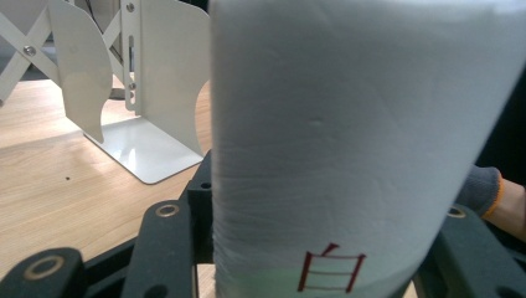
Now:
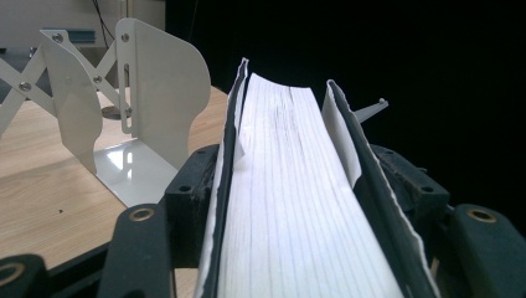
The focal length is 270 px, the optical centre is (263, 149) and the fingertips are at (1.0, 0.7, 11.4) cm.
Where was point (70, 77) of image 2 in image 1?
[76, 43]
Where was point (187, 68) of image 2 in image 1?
[194, 39]
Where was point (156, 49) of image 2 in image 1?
[163, 18]
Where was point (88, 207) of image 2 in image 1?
[96, 176]
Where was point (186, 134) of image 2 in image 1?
[192, 112]
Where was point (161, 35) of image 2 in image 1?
[170, 3]
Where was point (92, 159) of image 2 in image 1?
[99, 127]
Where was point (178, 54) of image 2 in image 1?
[186, 23]
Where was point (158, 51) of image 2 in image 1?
[164, 20]
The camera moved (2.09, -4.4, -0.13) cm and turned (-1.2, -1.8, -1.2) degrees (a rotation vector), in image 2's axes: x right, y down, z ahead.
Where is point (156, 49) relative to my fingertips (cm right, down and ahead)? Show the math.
In image 1: (163, 18)
Lens distortion: small
Corrected for the turn = (163, 18) rotated by (1.2, 1.8, 1.2) degrees = (174, 10)
Parallax in y = 10 − 49 = -39 px
Pixels from centre = 10 − 149 = -139 px
Depth = (focal length × move down − pixels from centre × move ahead) ÷ parallax = (270 × (-4.4) − (-139) × (-0.13)) ÷ (-39) = (-1188 − 18.07) ÷ (-39) = -1206.07 ÷ (-39) = 30.9 cm
Right of the camera = (x − centre x) × depth ÷ focal length = (156 − 263) × 30.9 ÷ 270 = -12.2 cm
Down from the camera = (y − centre y) × depth ÷ focal length = (49 − 149) × 30.9 ÷ 270 = -11.4 cm
From the fingertips = (right, down, depth) − fingertips = (-12.2, -11.4, 30.9) − (1.0, 0.7, 11.4) = (-13.2, -12.1, 19.5) cm
If I closed now, would that point be between the fingertips? no
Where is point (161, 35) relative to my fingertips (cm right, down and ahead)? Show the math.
In image 1: (170, 3)
Lens distortion: small
Corrected for the turn = (170, 3) rotated by (1.2, 1.8, 1.2) degrees = (181, -5)
Parallax in y = -5 − 35 = -40 px
Pixels from centre = -5 − 149 = -154 px
Depth = (focal length × move down − pixels from centre × move ahead) ÷ parallax = (270 × (-4.4) − (-154) × (-0.13)) ÷ (-40) = (-1188 − 20.02) ÷ (-40) = -1208.02 ÷ (-40) = 30.2 cm
Right of the camera = (x − centre x) × depth ÷ focal length = (161 − 263) × 30.2 ÷ 270 = -11.4 cm
Down from the camera = (y − centre y) × depth ÷ focal length = (35 − 149) × 30.2 ÷ 270 = -12.8 cm
From the fingertips = (right, down, depth) − fingertips = (-11.4, -12.8, 30.2) − (1.0, 0.7, 11.4) = (-12.4, -13.5, 18.8) cm
If I closed now, would that point be between the fingertips? no
